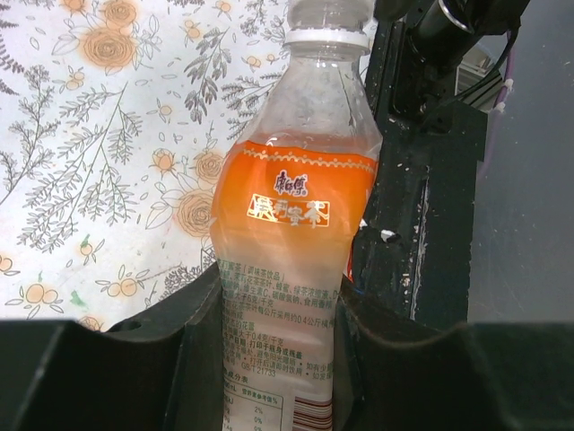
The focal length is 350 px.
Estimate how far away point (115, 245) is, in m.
0.263
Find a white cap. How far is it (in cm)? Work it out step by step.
Position in the image: (301, 35)
Opposite edges: (287, 34), (369, 42)
Span in the image = sqrt((369 - 287)^2 + (42 - 34)^2) = 82 px
Physical span: about 2.8 cm
Depth = focal length * physical span / span in the image = 350 * 2.8 / 82 = 12.0 cm
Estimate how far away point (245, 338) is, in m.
0.101
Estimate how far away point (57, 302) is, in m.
0.243
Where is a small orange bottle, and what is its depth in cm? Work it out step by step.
Position in the image: (296, 184)
Opposite edges: (213, 205), (356, 230)
Span in the image = sqrt((356 - 213)^2 + (230 - 205)^2) = 145 px
Physical span: about 4.3 cm
Depth = focal length * physical span / span in the image = 350 * 4.3 / 145 = 10.4 cm
